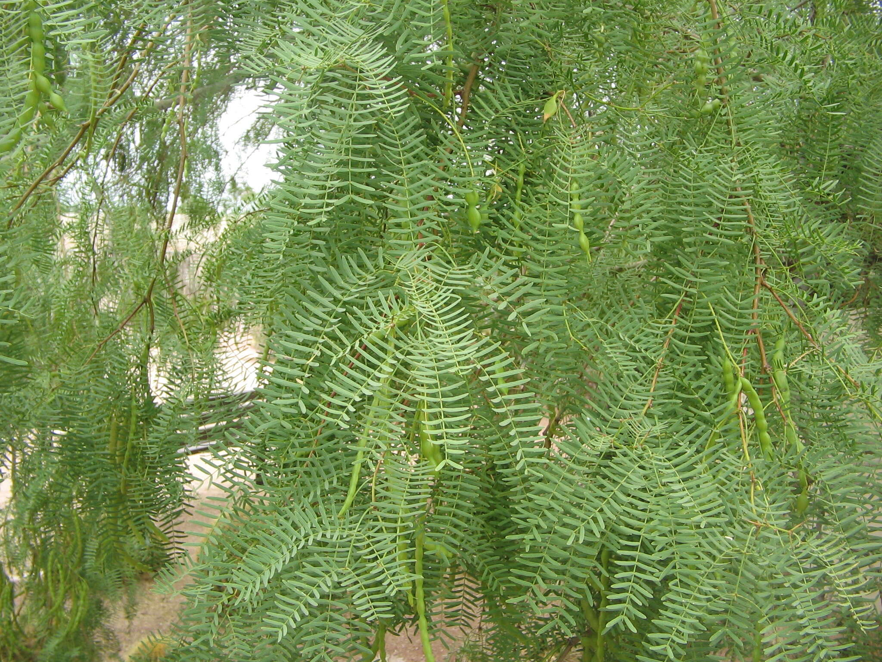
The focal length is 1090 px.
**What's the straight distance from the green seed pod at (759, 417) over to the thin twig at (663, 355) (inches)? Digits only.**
3.4

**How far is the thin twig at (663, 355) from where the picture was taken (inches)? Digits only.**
33.5

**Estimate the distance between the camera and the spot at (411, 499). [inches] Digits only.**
30.1

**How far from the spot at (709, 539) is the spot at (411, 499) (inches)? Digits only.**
8.2

